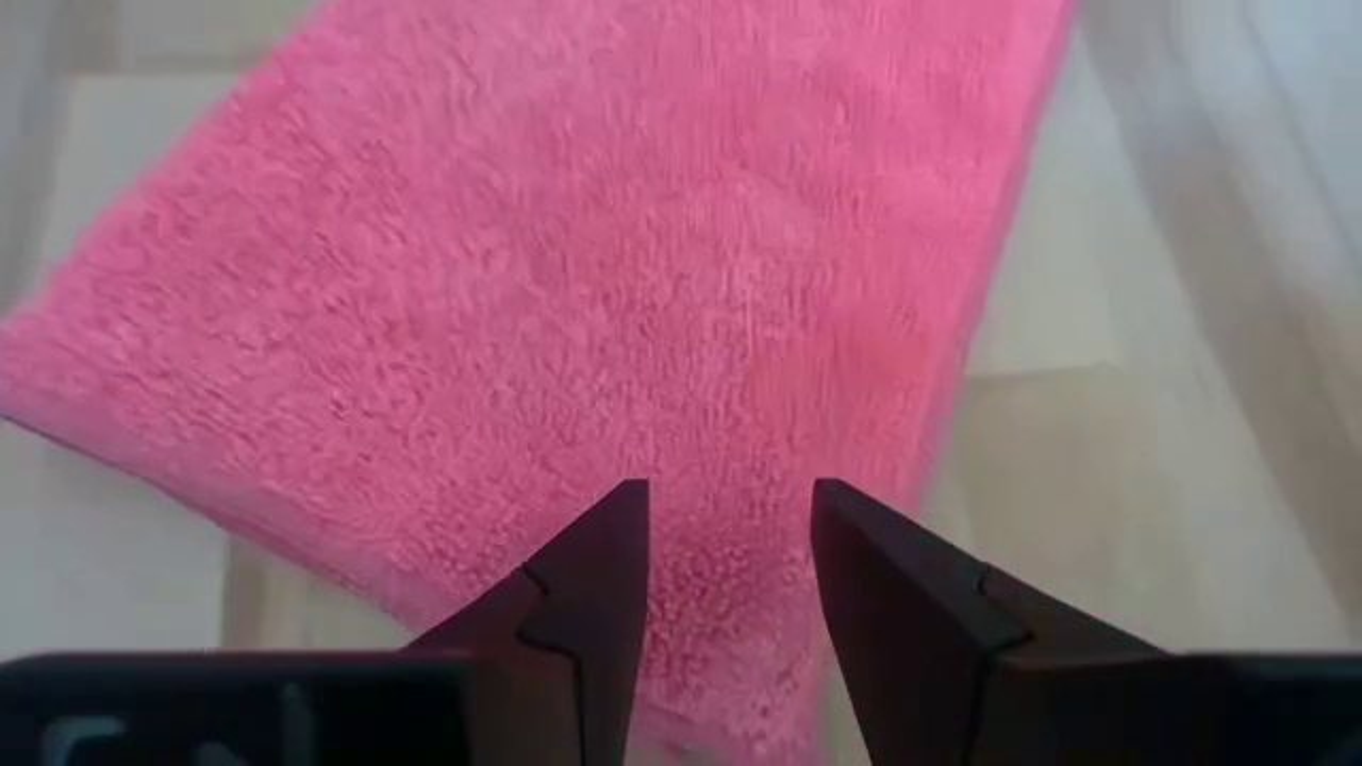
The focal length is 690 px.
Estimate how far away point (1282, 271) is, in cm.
16.7
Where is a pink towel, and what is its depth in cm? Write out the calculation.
Pixel: (560, 245)
Edges: (214, 114), (949, 403)
Size in the image = √((949 − 214)² + (403 − 114)²) = 790 px
Real size ≈ 16.5 cm
Depth = focal length × real size ÷ size in the image = 690 × 16.5 ÷ 790 = 14.4 cm
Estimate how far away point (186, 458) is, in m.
0.120
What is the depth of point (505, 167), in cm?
14.6
